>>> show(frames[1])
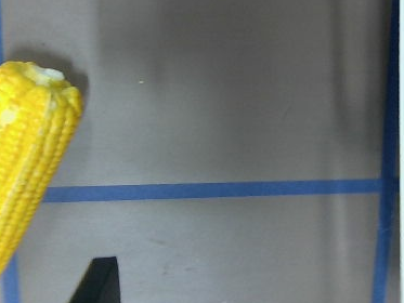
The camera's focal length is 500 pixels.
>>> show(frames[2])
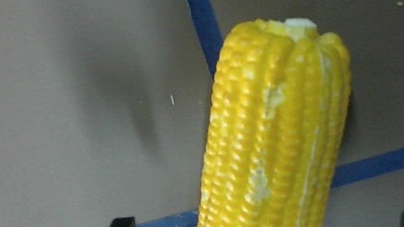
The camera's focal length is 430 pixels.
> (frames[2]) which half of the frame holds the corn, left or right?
right
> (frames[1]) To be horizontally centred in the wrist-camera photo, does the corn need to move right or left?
right
